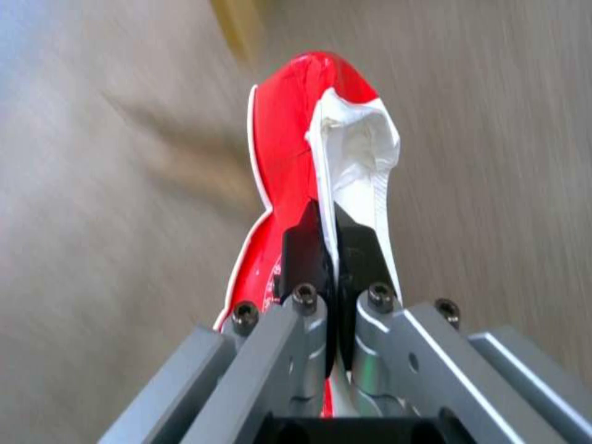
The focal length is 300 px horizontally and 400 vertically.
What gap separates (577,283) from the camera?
9.80 inches

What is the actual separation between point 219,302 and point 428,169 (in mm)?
252

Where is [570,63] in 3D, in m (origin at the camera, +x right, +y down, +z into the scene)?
(0.291, -0.128, 0.312)

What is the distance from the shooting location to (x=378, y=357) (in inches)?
3.41

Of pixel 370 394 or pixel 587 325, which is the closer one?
pixel 370 394

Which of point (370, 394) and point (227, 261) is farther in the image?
point (227, 261)

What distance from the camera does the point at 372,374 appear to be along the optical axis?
0.09 metres

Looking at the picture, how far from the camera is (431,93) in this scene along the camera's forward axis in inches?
13.64

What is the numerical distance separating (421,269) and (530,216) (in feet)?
0.35

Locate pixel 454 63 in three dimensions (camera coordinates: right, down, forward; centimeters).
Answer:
(18.8, -14.4, 35.0)

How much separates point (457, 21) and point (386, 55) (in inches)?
3.55

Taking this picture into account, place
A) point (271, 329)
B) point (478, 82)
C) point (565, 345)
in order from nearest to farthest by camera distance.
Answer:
point (271, 329), point (565, 345), point (478, 82)

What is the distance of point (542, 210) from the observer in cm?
27.4

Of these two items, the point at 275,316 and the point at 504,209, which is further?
the point at 504,209

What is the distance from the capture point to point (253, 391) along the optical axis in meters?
0.06

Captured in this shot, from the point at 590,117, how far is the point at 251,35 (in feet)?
1.40

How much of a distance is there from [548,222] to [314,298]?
290 millimetres

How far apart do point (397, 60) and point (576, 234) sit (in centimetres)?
23.2

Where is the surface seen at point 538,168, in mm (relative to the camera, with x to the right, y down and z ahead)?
(236, -41, 287)

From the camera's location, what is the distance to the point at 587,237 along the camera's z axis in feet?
0.85

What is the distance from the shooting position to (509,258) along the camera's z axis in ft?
0.88

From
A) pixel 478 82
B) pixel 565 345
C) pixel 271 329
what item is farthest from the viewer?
pixel 478 82

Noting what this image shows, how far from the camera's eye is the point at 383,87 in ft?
1.21
